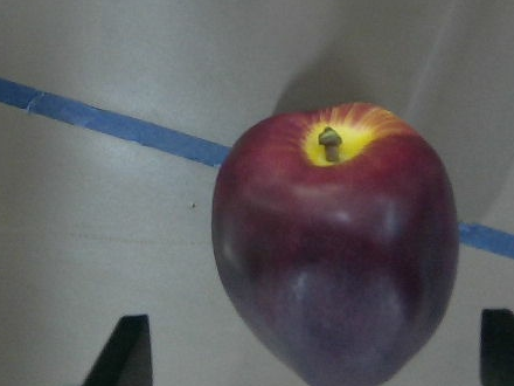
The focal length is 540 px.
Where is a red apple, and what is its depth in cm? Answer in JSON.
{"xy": [335, 236], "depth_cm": 13.7}
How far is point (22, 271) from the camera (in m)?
0.239
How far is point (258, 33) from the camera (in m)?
0.186
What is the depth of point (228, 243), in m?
0.154
